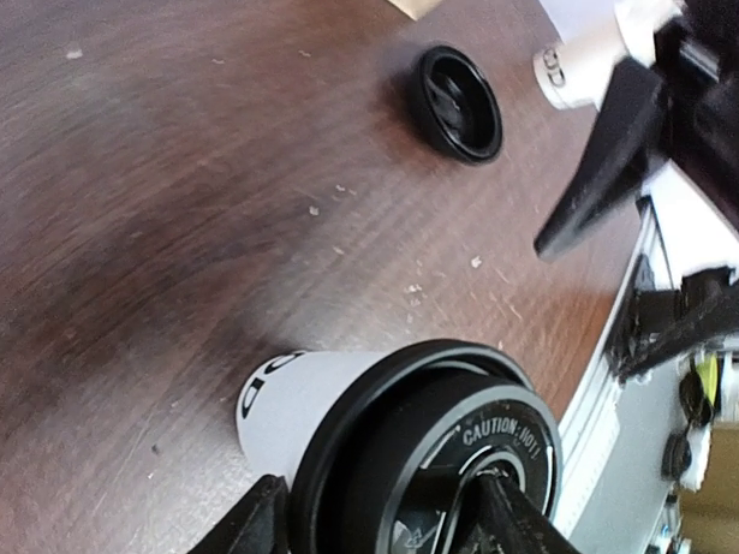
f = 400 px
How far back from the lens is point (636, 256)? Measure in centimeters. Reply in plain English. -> From the viewpoint of this photo, point (636, 256) is 47.4 centimetres away.
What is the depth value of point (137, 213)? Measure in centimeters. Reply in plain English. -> From the lens, point (137, 213) is about 15.8 centimetres away.
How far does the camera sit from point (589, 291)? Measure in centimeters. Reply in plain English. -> Point (589, 291) sits 37.3 centimetres from the camera.
